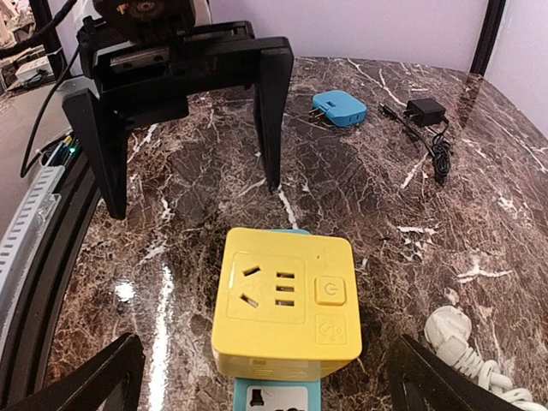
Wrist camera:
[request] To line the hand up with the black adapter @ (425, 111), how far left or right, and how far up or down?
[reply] 21.1 cm to the right and 5.5 cm up.
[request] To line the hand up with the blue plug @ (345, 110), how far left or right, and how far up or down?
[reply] 9.9 cm to the right and 4.6 cm up.
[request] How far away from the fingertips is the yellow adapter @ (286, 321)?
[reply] Approximately 1.8 cm.
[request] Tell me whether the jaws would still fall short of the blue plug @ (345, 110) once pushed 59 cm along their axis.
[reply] nope
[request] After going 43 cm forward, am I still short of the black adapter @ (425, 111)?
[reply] nope
